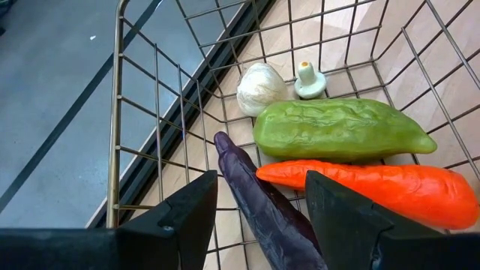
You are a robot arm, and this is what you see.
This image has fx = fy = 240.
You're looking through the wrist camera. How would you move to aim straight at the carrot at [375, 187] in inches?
Getting the TCP in line with the carrot at [375, 187] takes 3.1 in right and 1.3 in down.
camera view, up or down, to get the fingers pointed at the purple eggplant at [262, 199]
In the wrist camera frame, the gripper points at the purple eggplant at [262, 199] by going down.
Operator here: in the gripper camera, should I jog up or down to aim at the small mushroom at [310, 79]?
For pointing at the small mushroom at [310, 79], the required shift in the wrist image is up.
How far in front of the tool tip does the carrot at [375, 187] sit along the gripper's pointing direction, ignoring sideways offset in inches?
Along where the gripper points, the separation between its tips and the carrot at [375, 187] is 1.8 in.
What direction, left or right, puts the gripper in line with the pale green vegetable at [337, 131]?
To center on the pale green vegetable at [337, 131], the arm must translate right.
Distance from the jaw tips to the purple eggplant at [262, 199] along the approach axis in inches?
The approach depth from the fingertips to the purple eggplant at [262, 199] is about 2.2 in.
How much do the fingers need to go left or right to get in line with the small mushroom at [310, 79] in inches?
For the fingers to line up with the small mushroom at [310, 79], the hand should shift 2.0 in right.
